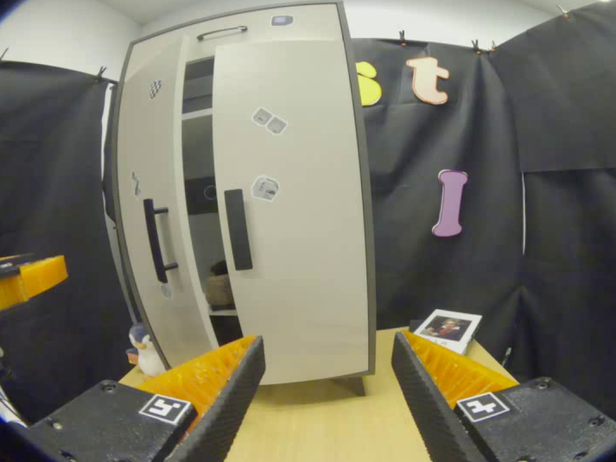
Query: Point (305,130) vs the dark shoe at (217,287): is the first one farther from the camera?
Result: no
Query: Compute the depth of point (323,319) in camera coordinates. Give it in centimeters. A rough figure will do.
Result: 50 centimeters
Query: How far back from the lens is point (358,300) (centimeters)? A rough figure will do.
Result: 50 centimeters
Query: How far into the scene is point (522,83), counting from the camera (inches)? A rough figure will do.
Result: 27 inches
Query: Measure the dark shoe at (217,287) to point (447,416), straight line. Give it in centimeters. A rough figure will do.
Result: 51 centimeters
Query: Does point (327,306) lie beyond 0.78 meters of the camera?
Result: no
